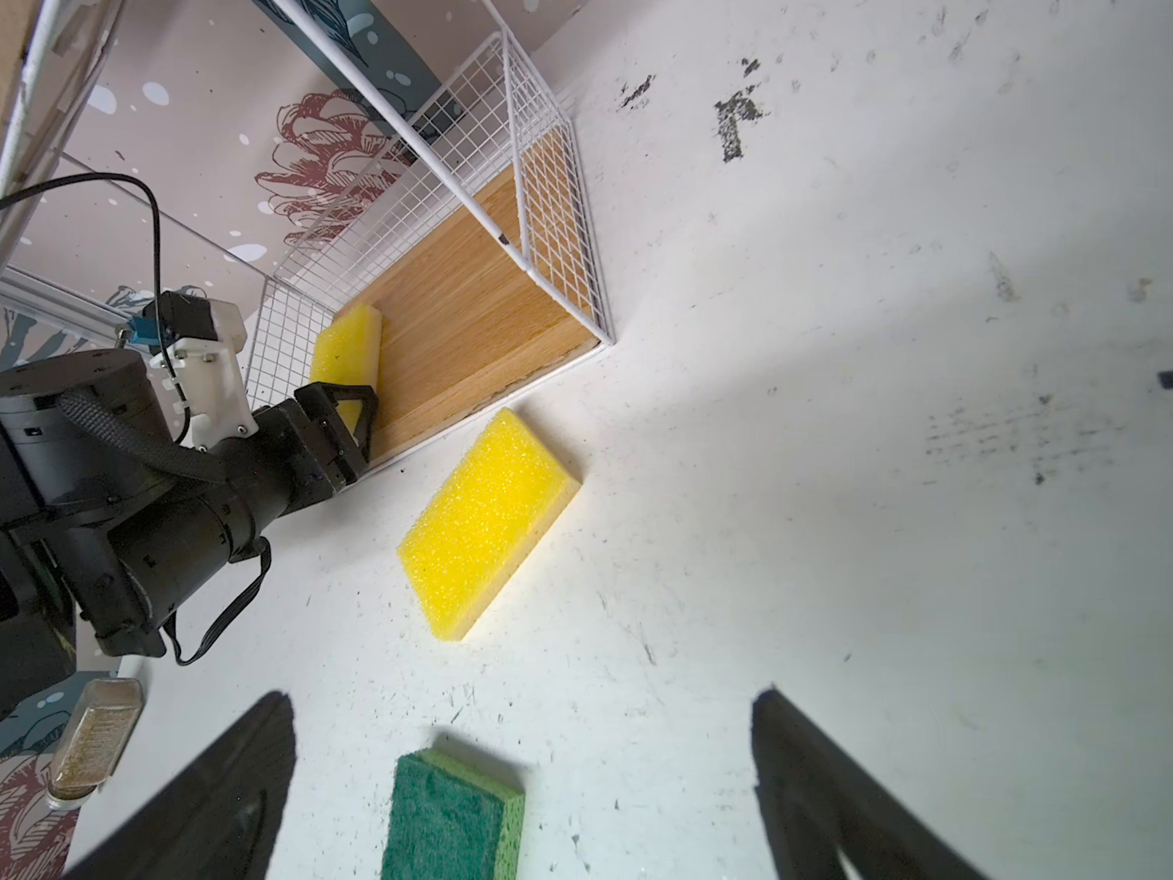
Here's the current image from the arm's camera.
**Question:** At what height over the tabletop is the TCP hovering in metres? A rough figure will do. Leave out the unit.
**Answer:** 0.14

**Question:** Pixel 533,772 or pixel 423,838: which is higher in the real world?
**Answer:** pixel 423,838

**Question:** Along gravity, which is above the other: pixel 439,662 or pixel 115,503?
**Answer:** pixel 115,503

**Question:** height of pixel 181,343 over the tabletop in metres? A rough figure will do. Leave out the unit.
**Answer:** 0.15

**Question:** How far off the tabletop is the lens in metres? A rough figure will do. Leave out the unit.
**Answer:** 0.22

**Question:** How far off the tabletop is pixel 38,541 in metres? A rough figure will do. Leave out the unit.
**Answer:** 0.18

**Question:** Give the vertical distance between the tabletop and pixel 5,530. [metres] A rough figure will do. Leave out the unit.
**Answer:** 0.20

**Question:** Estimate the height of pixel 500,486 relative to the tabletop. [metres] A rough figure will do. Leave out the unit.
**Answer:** 0.02

